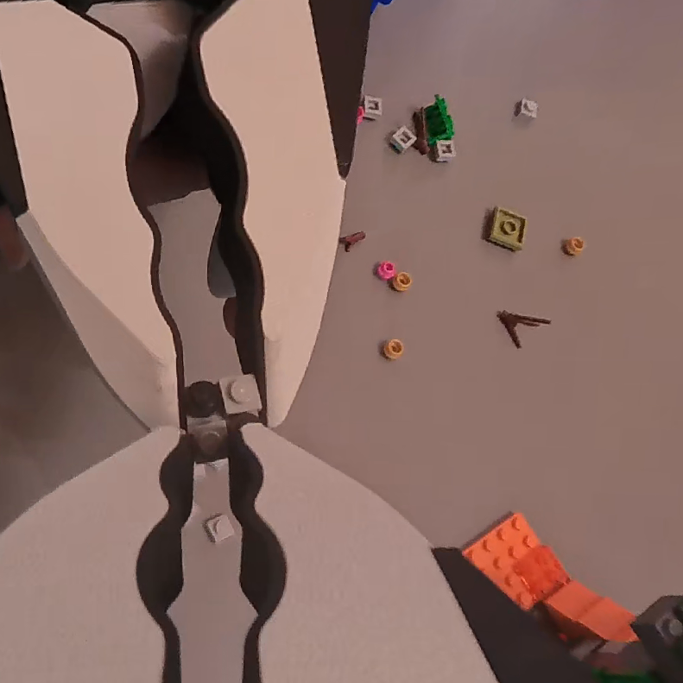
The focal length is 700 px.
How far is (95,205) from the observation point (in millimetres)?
140

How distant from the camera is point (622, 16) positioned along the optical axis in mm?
423

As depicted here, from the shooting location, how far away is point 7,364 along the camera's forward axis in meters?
0.233

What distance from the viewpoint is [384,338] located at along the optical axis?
29.8 centimetres

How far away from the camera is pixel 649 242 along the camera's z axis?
0.372 meters

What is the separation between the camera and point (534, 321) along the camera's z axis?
0.324 metres
